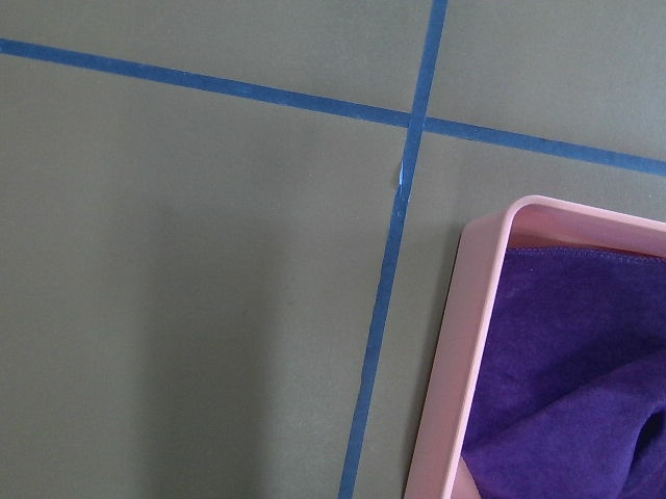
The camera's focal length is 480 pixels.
Of the surface at (450, 467) and the surface at (630, 195), the lower depth value goes to the surface at (450, 467).
The actual distance between the surface at (224, 123) and the surface at (111, 372) is close to 7.6 in.
In the real scene, the surface at (290, 155) and the surface at (630, 195) are separated by 9.4 in, point to point.
The estimated depth of the surface at (224, 123) from the camera is 13.0 in.
The surface at (16, 447) lies at a distance from the surface at (450, 467) of about 12.0 in.
The distance between the camera and the surface at (16, 447) comes out to 13.5 in.
Measured from the camera, the surface at (123, 364) is 13.4 in away.
